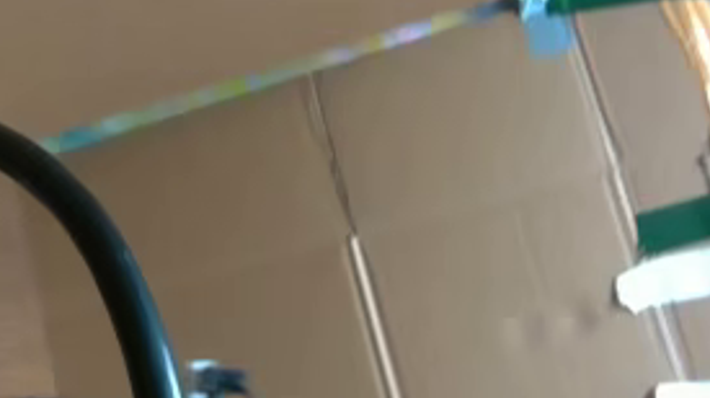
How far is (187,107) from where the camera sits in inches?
43.11

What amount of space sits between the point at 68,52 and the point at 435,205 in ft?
1.533

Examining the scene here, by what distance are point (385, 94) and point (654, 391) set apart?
44.4 centimetres

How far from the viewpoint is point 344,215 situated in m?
1.052

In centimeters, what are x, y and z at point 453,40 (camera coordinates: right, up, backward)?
(11.2, 19.0, -105.1)

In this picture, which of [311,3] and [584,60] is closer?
[311,3]

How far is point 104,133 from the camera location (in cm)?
111.4

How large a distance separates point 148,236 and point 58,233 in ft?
0.450

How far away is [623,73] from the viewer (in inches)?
39.76

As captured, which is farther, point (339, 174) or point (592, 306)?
point (339, 174)

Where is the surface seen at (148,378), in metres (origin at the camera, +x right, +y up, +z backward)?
(-0.021, -0.019, -0.084)

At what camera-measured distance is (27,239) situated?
111.5 cm

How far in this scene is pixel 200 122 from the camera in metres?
1.101

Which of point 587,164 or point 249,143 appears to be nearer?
point 587,164

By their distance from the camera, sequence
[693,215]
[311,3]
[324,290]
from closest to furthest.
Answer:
[311,3], [693,215], [324,290]

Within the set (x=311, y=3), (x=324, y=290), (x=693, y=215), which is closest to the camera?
(x=311, y=3)

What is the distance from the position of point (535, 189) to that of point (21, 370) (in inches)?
26.13

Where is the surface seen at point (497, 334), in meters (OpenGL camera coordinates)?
(0.156, -0.155, -1.005)

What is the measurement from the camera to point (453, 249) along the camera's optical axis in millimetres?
1024

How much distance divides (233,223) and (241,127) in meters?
0.125

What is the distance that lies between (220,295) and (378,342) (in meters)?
0.207

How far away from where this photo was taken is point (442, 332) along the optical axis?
1.016 m

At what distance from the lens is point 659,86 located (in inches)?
39.39
